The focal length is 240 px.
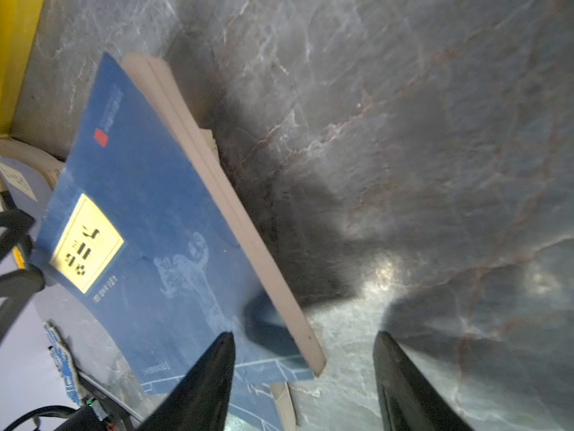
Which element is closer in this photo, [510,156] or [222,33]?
[510,156]

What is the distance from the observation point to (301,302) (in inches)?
4.76

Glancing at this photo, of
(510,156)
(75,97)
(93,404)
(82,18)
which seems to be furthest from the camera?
(93,404)

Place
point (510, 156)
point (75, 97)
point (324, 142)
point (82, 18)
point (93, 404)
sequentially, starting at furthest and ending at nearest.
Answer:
point (93, 404) > point (75, 97) > point (82, 18) > point (324, 142) > point (510, 156)

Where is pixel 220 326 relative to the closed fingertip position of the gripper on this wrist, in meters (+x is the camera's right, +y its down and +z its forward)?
(-0.035, -0.001, 0.017)

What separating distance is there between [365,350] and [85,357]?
21.15 inches

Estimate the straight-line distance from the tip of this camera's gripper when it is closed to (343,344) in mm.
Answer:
30

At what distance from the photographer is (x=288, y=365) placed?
9.7cm

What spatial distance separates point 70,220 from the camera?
0.147 m

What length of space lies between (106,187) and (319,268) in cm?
10.5

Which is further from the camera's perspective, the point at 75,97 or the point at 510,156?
the point at 75,97

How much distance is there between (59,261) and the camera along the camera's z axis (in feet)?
0.586

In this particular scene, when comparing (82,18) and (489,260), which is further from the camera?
(82,18)

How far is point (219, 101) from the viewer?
112 millimetres

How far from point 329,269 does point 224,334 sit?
4.8 centimetres

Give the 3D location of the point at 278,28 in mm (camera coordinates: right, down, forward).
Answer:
(-3, -64, 87)

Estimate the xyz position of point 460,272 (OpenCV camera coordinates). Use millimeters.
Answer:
(58, 17, 77)

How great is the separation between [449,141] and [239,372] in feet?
0.413

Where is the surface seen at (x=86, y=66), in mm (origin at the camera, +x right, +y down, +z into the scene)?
(-133, -93, 167)

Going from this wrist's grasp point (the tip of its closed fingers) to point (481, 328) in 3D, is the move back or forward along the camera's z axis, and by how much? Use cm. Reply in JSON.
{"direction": "back", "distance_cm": 1.7}

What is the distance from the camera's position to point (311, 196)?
100 millimetres

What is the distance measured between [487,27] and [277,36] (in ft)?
0.212

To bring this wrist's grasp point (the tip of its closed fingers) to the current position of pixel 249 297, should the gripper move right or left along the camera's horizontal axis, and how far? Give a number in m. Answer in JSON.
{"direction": "left", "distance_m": 0.019}

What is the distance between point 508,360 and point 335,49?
113 mm

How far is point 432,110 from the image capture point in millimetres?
68

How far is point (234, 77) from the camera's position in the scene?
0.339ft

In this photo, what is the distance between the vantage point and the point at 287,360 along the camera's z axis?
96mm
